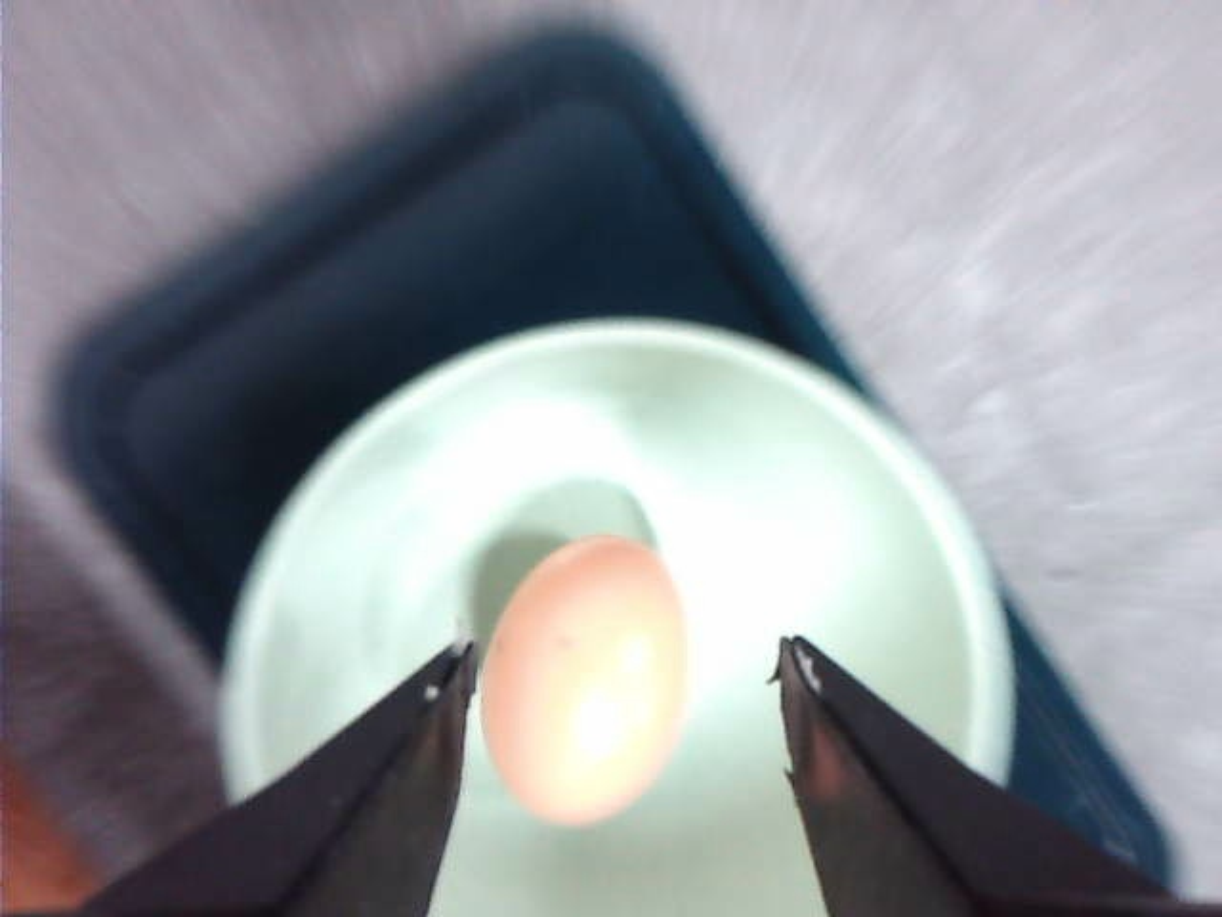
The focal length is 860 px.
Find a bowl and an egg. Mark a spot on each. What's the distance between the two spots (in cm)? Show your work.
Bowl: pixel (690, 440), depth ≈ 19.0 cm
Egg: pixel (583, 686), depth ≈ 17.5 cm
Difference across the image ≈ 5.5 cm
Depth difference = 19.0 - 17.5 = 1.5 cm
Straight-line distance = √(difference across the image² + depth difference²) = √(5.5² + 1.5²) = 5.7 cm
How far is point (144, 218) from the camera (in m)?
0.203
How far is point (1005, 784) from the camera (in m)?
0.217
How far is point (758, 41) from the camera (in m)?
0.212
